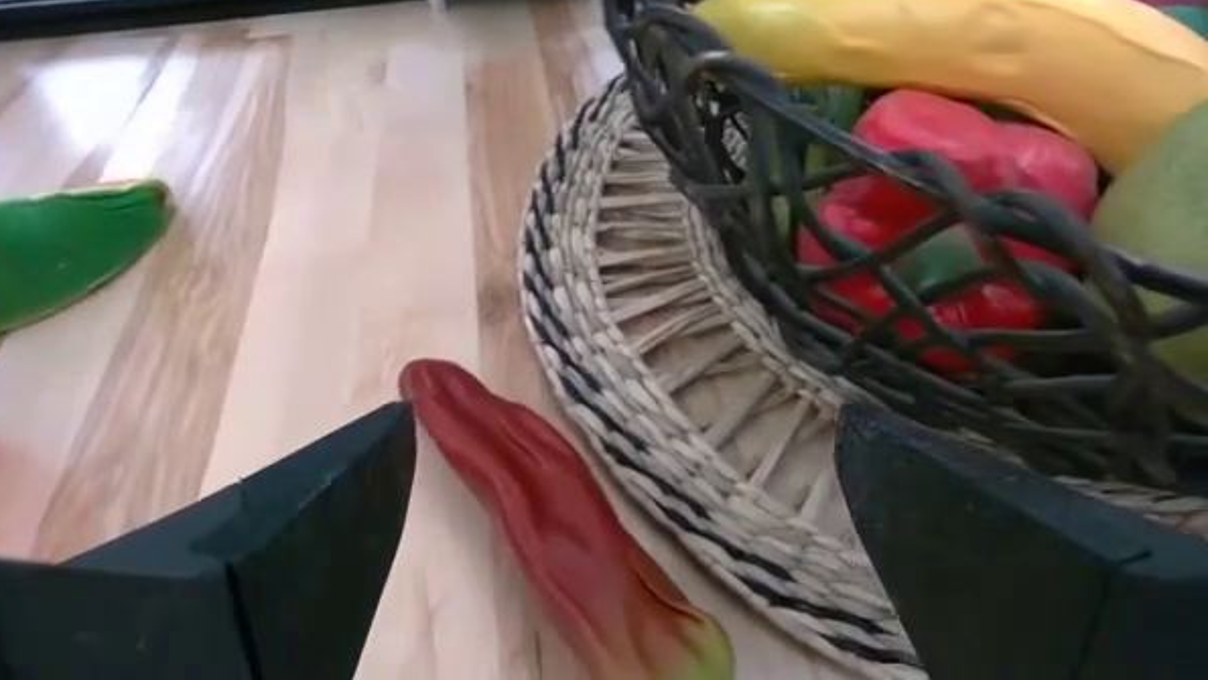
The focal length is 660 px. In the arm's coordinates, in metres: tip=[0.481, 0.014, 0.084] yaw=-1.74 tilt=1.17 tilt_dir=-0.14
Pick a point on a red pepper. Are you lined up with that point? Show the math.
Red pepper: pixel (559, 528)
Going straight down, the gripper lands at: (625, 589)
Gap right in the picture: about -0.016 m
Gap up in the picture: about 0.015 m
Picture right, in the arm's axes = (cos(yaw), sin(yaw)) = (cos(-1.74), sin(-1.74)) = (-0.168, -0.986)
Picture up, in the arm's axes = (-sin(yaw), cos(yaw)) = (0.986, -0.168)
Move = gap right * picture right + gap up * picture up = -0.016 * (-0.168, -0.986) + 0.015 * (0.986, -0.168) = (0.017, 0.013) m
New position = tip + move = (0.481, 0.014) + (0.017, 0.013) = (0.498, 0.027) m
Length of the move = sqrt(0.017^2 + 0.013^2) = 0.021 m
Lined up (within 0.02 m)? 0.021 >= 0.02, so no
